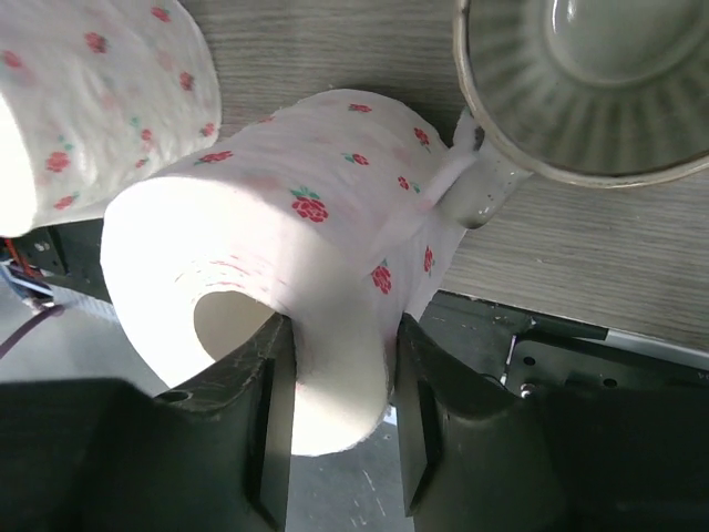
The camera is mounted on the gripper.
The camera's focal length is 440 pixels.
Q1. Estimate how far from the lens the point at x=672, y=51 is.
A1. Roughly 15 cm

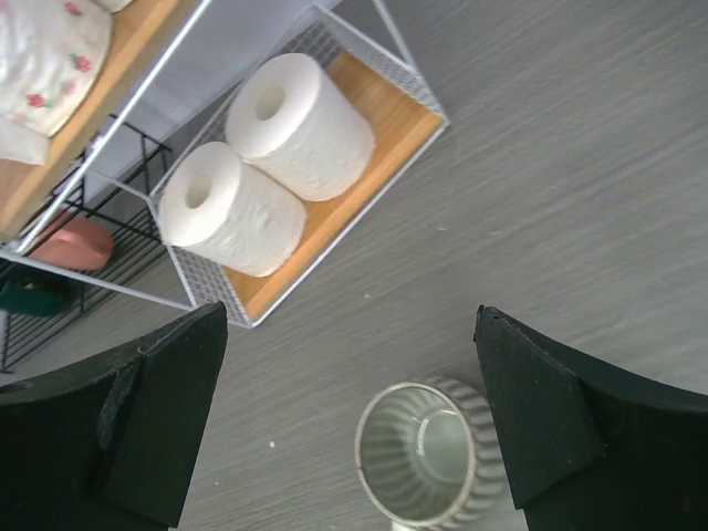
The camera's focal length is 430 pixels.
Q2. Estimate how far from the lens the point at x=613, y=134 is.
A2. Roughly 35 cm

